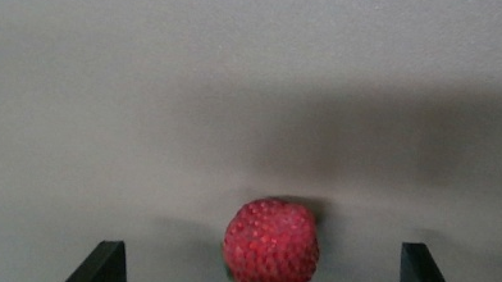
Prompt: In image space from the wrist cam, does the gripper go up or down toward the strawberry?
Response: up

